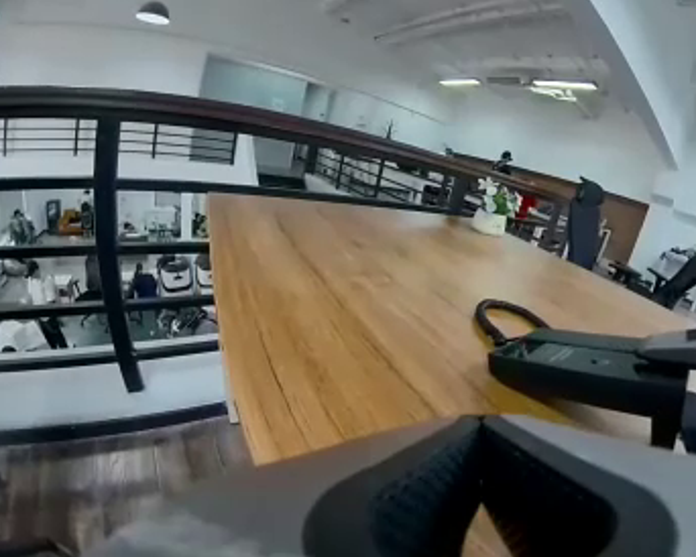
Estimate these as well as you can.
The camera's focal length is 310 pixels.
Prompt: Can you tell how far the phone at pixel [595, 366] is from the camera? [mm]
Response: 208 mm

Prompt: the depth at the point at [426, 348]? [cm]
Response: 33.3 cm

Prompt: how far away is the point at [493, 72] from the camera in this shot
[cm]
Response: 458.2 cm

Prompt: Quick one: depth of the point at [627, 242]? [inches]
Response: 140.7 in

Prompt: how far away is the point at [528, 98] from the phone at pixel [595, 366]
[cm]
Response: 647.3 cm

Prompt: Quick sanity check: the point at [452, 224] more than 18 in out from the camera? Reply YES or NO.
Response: YES

